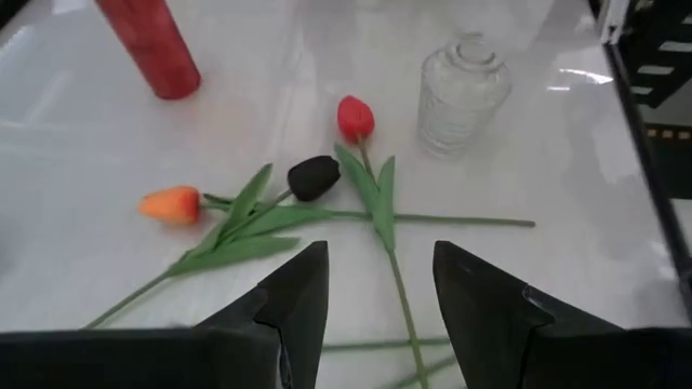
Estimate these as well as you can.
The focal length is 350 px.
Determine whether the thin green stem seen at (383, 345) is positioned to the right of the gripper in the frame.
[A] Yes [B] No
A
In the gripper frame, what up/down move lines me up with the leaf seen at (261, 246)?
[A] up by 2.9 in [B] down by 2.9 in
B
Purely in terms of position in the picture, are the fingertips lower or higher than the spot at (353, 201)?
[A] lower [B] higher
A
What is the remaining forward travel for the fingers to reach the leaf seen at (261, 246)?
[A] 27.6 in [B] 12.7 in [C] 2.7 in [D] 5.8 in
D
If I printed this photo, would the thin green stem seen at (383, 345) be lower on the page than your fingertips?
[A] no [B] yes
B
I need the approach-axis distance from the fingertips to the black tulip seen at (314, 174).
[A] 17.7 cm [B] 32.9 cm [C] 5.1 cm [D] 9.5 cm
A
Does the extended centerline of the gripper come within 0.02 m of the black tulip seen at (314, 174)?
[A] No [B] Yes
A
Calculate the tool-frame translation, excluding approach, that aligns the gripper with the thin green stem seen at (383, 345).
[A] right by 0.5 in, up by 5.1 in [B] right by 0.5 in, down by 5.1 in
B
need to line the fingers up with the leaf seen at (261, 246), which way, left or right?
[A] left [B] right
A
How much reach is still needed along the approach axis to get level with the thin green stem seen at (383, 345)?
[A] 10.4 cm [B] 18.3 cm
A
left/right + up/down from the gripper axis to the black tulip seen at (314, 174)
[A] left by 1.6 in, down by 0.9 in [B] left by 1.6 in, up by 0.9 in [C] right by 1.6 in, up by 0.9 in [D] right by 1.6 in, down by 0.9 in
A
